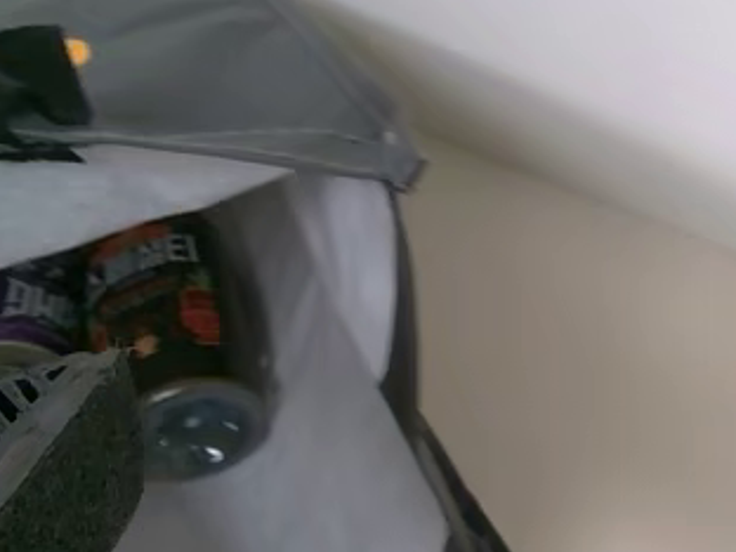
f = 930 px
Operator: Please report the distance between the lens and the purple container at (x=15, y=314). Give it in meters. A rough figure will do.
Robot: About 0.44 meters.
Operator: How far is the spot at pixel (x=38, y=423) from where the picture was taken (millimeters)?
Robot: About 103 millimeters.
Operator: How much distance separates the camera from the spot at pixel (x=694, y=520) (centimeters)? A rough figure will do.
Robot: About 38 centimeters.
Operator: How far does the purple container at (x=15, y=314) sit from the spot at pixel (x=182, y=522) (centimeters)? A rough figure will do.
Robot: About 12 centimeters.
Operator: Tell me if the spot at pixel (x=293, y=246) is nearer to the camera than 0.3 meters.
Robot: No.
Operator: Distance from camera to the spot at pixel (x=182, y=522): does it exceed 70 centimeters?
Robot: No.
